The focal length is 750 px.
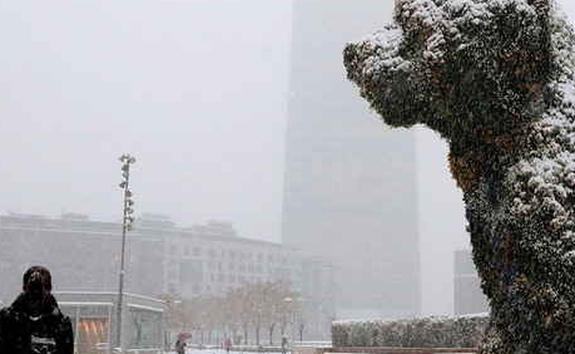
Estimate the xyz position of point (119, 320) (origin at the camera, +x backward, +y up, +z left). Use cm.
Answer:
(-3727, -701, 815)

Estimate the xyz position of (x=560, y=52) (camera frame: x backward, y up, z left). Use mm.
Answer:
(-13219, 2224, -4857)

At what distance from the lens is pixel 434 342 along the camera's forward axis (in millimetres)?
32428

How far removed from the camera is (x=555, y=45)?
516 inches

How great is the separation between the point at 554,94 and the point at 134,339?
3986 cm

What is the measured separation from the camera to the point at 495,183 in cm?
1298

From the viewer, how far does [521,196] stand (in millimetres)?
12240

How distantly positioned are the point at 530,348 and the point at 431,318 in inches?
842

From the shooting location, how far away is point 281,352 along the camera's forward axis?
66.1m

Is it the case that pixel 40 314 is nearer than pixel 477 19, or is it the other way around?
pixel 40 314

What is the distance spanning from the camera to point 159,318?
177ft

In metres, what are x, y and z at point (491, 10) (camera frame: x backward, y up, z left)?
(-12.47, 2.76, -3.39)

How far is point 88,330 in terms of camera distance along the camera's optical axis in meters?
47.5

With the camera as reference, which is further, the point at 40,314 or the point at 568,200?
the point at 568,200

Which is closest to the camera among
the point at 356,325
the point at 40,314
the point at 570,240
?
the point at 40,314

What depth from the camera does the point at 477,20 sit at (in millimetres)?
12475

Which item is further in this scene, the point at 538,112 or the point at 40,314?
the point at 538,112

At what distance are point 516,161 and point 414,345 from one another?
22498 mm

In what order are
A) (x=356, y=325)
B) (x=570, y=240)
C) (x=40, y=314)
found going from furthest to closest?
(x=356, y=325) → (x=570, y=240) → (x=40, y=314)

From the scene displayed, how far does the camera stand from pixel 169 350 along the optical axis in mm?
70460

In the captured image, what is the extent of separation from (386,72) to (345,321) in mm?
28158

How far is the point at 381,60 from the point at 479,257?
397 cm

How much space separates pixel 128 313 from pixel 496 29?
38556 millimetres
